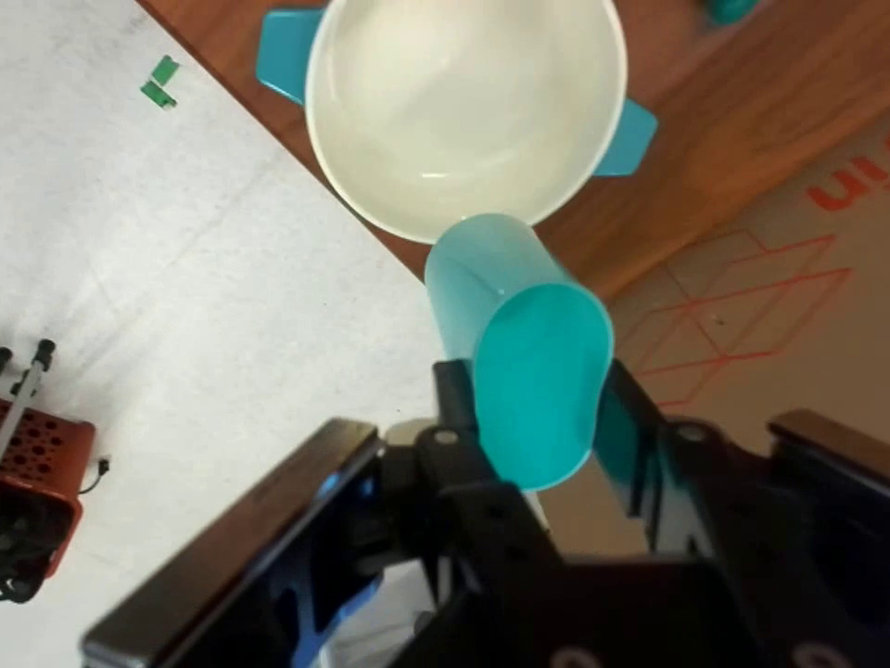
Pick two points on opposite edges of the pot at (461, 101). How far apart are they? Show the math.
Actual size ≈ 13.8 cm
Edge pixels: (306, 122), (652, 122)
Size in pixels = 652 − 306 = 346 px
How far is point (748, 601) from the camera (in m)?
0.078
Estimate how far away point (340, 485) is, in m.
0.111
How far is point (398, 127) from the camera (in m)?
0.325
